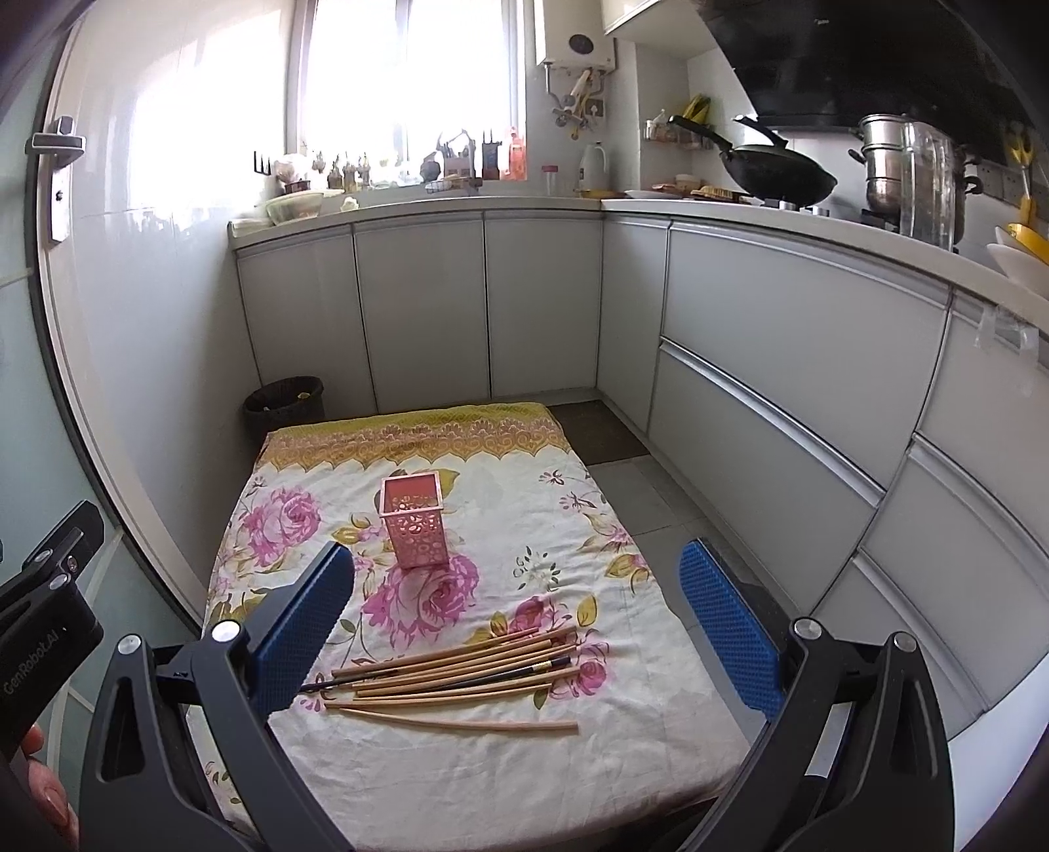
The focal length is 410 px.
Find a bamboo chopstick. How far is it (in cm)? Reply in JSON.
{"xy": [366, 714], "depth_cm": 31.2}
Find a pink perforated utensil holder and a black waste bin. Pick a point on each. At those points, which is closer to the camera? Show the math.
Pink perforated utensil holder: pixel (420, 495), depth ≈ 52.4 cm
Black waste bin: pixel (293, 406), depth ≈ 95.9 cm
Depths: 52.4 < 95.9
Closer to the camera: pink perforated utensil holder
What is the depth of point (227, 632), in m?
0.062
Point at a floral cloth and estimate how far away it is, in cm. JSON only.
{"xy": [541, 551], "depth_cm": 52.6}
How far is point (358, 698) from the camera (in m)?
0.328
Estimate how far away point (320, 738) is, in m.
0.280
